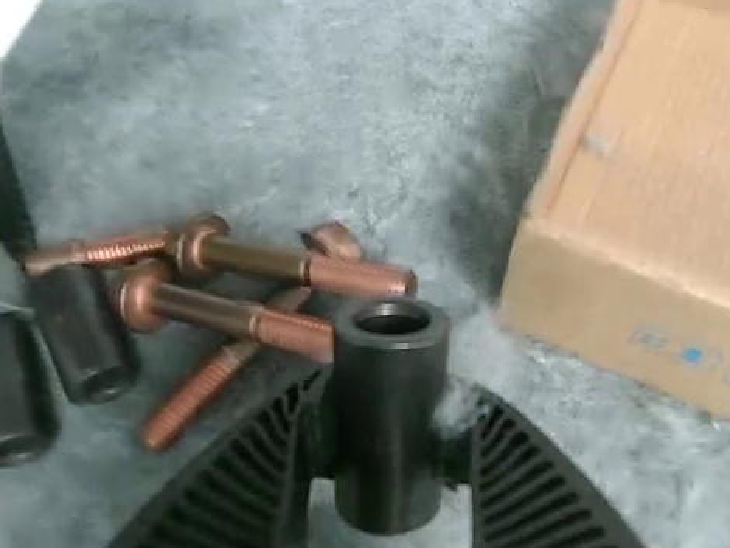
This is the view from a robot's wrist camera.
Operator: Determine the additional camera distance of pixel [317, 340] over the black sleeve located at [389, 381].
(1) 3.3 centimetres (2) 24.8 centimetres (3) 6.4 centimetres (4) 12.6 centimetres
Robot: 3
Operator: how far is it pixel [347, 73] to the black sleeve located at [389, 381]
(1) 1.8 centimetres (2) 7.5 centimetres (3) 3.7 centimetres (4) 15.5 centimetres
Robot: 4
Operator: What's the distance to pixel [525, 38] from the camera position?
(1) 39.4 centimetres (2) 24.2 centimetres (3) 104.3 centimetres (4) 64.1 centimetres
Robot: 2
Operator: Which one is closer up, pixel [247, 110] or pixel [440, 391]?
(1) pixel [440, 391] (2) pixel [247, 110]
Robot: 1
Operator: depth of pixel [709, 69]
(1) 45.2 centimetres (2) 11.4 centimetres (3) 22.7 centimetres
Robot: 3
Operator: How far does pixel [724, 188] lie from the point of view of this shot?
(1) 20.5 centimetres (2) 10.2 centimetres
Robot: 1
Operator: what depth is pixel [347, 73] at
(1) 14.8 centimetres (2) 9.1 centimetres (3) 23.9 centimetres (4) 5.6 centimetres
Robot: 3
